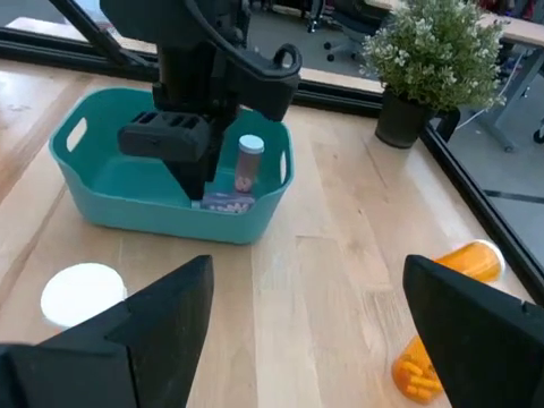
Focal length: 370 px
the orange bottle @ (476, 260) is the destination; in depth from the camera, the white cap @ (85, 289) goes farther
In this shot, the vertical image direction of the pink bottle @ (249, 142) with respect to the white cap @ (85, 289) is up.
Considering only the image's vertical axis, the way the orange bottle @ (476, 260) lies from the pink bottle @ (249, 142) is down.
